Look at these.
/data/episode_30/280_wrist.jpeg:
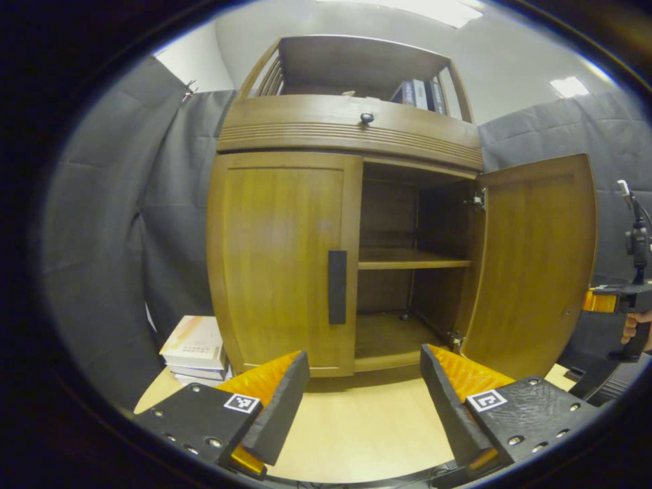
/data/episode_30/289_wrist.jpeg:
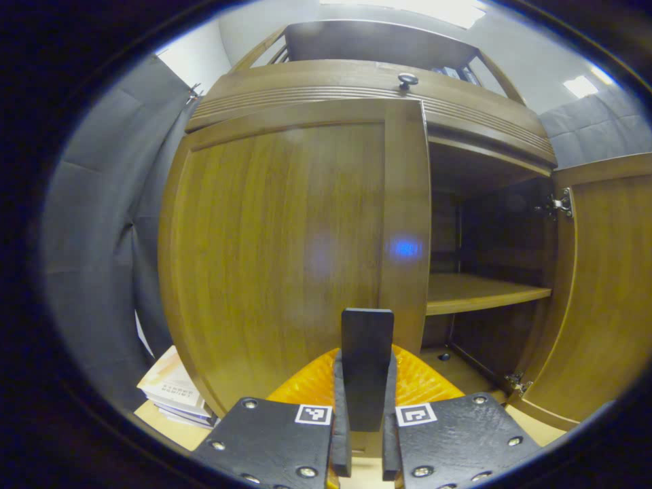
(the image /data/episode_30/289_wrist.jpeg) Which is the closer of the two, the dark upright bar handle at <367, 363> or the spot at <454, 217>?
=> The dark upright bar handle at <367, 363>.
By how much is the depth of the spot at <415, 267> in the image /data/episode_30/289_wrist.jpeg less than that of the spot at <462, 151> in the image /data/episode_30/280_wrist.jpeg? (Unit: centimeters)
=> 21.9 centimeters.
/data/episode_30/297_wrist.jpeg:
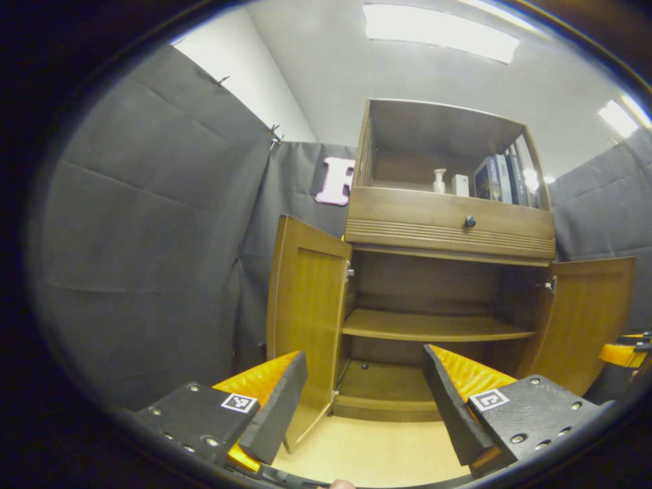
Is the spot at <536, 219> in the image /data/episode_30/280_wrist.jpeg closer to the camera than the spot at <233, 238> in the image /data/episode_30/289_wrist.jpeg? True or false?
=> False.
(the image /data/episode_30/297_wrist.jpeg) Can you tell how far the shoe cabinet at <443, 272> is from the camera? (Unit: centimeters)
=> Approximately 74.3 centimeters.
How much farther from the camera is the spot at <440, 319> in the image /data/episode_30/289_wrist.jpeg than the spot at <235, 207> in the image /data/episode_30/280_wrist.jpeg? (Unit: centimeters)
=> 19.9 centimeters.
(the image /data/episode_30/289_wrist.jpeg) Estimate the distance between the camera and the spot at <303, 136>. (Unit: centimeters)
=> Approximately 18.2 centimeters.
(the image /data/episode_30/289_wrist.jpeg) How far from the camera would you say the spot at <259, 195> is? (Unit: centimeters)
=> Approximately 19.4 centimeters.
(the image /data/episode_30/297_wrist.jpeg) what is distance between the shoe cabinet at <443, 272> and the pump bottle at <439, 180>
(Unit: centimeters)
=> Approximately 40.3 centimeters.
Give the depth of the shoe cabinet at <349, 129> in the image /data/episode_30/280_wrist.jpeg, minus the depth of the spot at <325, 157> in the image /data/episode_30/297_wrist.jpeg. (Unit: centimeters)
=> -86.1 centimeters.
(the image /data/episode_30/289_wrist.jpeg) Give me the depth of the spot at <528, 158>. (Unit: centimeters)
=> Approximately 19.7 centimeters.
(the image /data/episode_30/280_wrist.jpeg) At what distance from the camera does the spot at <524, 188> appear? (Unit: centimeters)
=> Approximately 26.1 centimeters.
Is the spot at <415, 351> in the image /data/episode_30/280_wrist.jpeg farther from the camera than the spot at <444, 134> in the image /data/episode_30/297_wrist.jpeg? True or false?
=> False.
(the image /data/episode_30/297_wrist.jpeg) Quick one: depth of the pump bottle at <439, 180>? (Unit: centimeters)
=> Approximately 68.2 centimeters.
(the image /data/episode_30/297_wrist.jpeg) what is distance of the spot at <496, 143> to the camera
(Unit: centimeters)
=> Approximately 60.5 centimeters.
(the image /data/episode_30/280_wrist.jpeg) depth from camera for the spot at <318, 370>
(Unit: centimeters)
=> Approximately 44.3 centimeters.
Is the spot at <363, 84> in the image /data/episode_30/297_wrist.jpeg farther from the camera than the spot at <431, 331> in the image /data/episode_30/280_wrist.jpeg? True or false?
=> True.
